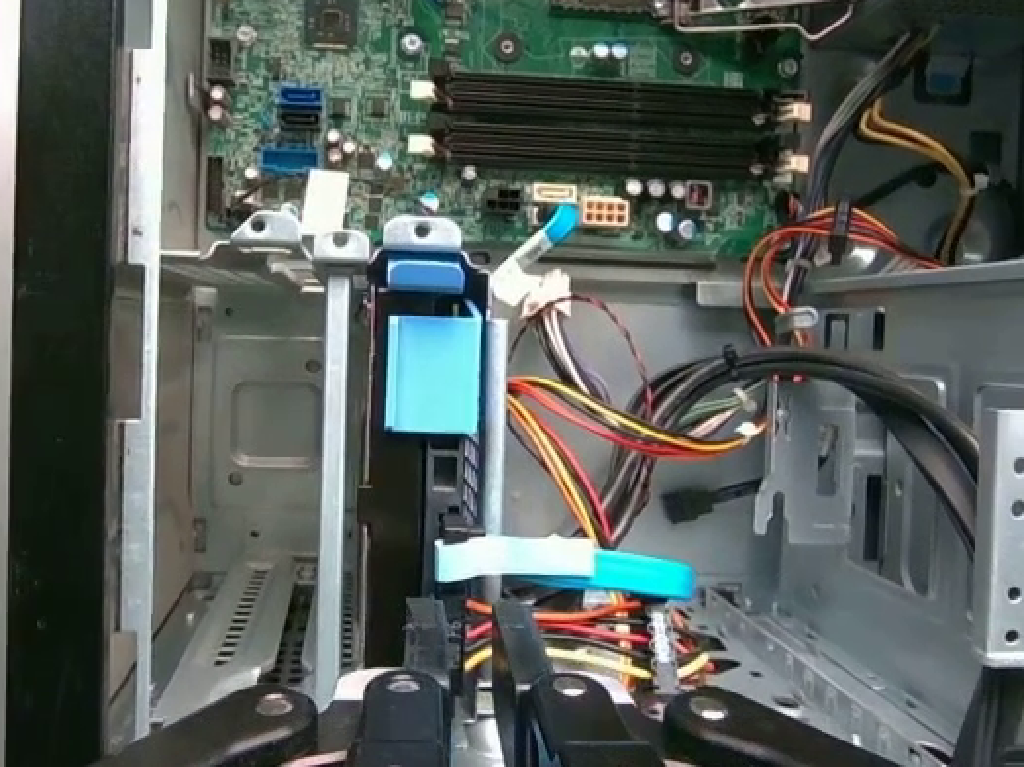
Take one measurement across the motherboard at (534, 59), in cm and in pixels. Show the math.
Physical size ≈ 24.1 cm
Edge pixels: (208, 59), (799, 59)
Apparent size = 799 − 208 = 591 px
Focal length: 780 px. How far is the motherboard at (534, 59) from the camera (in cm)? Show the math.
Distance from the camera = focal length × physical size / apparent size = 780 × 24.1 / 591 = 31.8 cm
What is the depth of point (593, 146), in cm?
31.1
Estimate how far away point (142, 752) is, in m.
0.09
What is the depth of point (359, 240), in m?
0.17
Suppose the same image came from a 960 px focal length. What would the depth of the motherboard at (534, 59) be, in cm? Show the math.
Distance from the camera = focal length × physical size / apparent size = 960 × 24.1 / 591 = 39.1 cm
